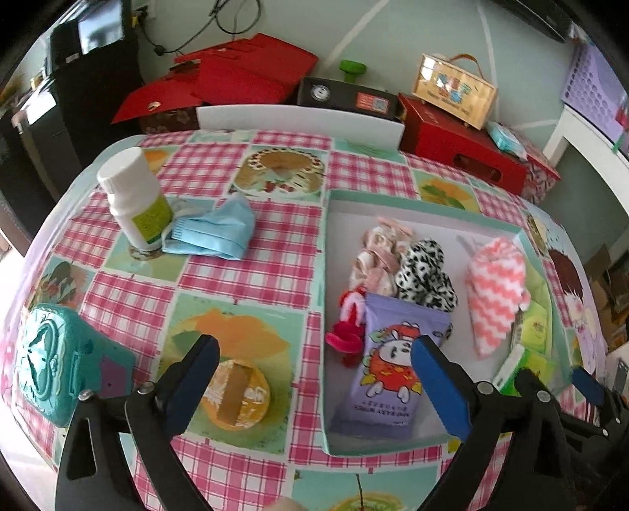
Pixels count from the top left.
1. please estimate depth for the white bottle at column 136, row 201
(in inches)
6.5
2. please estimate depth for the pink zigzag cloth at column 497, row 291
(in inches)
7.0
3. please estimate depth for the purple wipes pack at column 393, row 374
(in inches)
5.5
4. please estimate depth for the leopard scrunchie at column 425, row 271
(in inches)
6.4
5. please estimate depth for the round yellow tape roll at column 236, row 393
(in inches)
5.6
